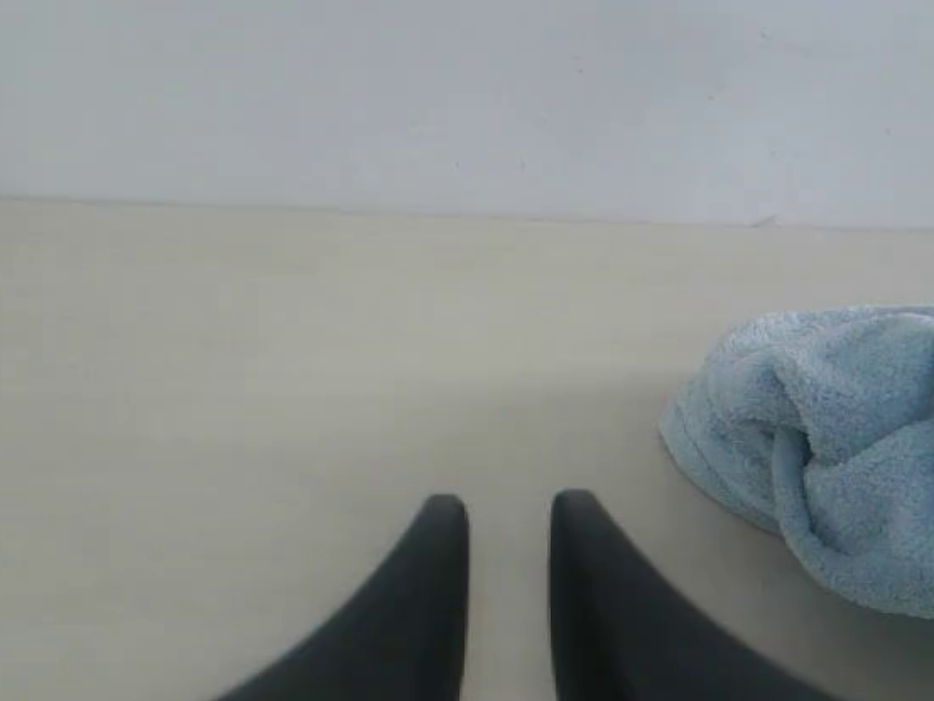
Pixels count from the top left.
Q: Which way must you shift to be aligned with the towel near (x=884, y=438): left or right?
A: right
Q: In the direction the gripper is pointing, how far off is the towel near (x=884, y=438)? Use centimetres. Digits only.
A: 21.1
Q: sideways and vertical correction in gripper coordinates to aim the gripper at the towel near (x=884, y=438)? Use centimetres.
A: right by 15.1, down by 7.6
